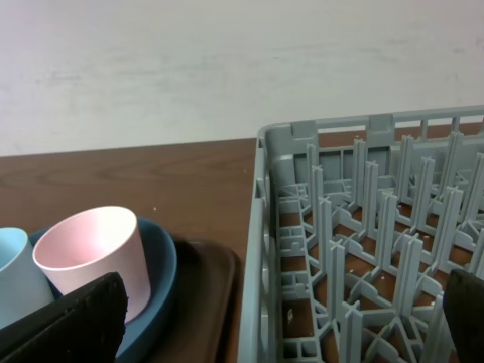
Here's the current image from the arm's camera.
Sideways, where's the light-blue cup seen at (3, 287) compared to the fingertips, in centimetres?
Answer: 19.6 centimetres left
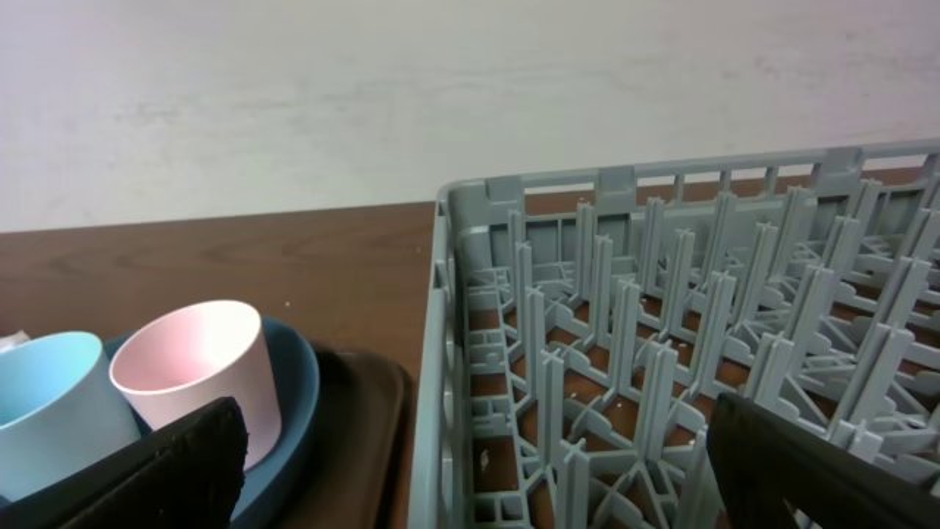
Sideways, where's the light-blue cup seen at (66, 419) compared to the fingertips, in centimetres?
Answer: 19.6 centimetres left
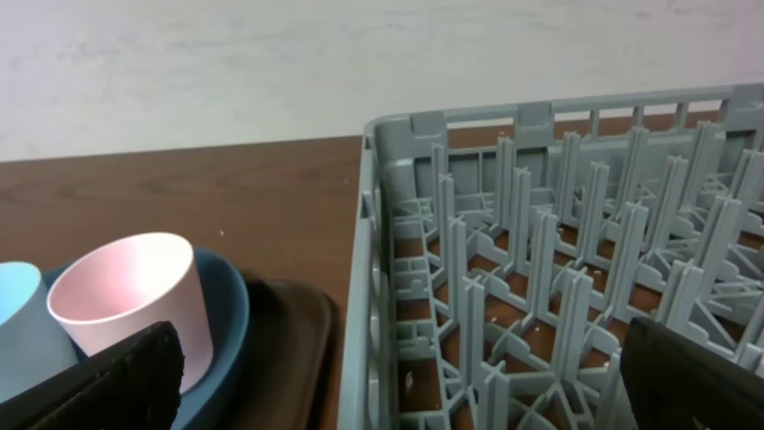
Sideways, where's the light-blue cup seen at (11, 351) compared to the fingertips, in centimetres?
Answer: 19.6 centimetres left
